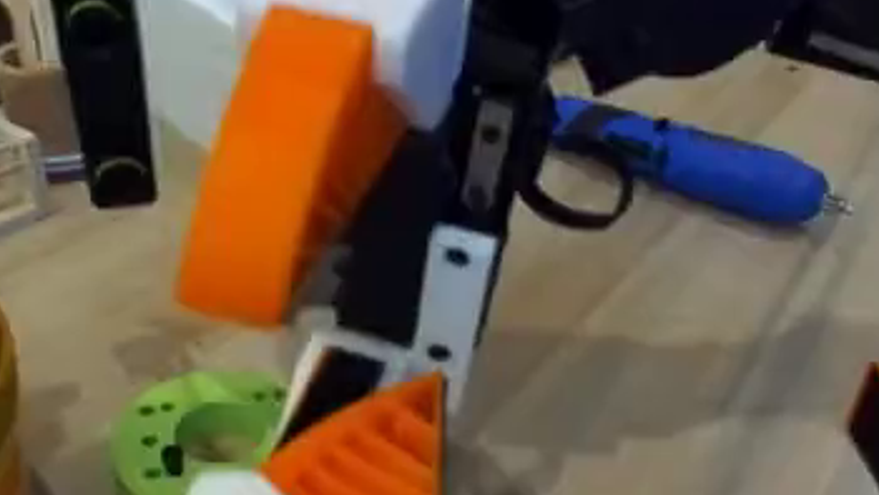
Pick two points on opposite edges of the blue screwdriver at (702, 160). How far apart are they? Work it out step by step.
True span: about 4.2 cm
Edge pixels: (692, 198), (709, 135)
Apparent span = sqrt((709 - 692)^2 + (198 - 135)^2) = 65 px
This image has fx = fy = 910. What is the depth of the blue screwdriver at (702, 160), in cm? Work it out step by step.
Distance from the camera = focal length * true span / apparent span = 910 * 4.2 / 65 = 58.8 cm
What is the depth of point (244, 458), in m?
0.392
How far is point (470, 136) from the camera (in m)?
0.238
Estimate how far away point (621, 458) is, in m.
0.421
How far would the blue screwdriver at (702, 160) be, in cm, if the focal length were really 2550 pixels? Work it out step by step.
Distance from the camera = focal length * true span / apparent span = 2550 * 4.2 / 65 = 164.8 cm
